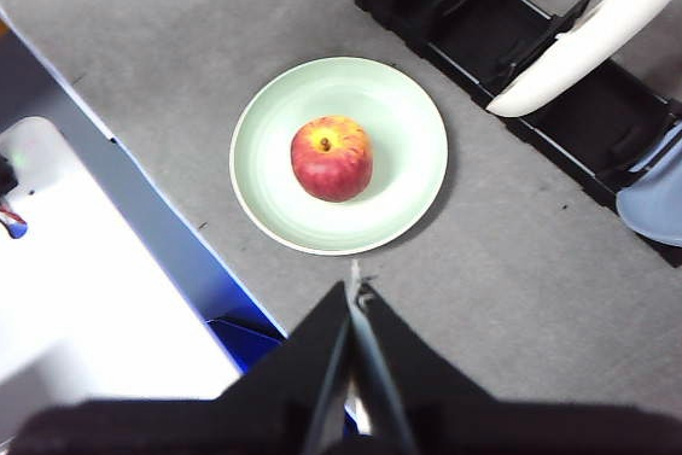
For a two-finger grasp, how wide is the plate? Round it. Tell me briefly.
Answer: Edge to edge, the plate spans 20 cm.
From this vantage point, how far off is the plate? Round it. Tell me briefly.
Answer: The plate sits 51 cm from the camera.
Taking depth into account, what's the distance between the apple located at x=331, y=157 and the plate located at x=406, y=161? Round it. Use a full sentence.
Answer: Measured in 3D, the distance from the apple to the plate is 9 cm.
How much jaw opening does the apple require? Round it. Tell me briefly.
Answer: For the apple, the width is 7 cm.
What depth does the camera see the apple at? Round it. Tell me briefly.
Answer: The camera is separated from the apple by 45 cm.
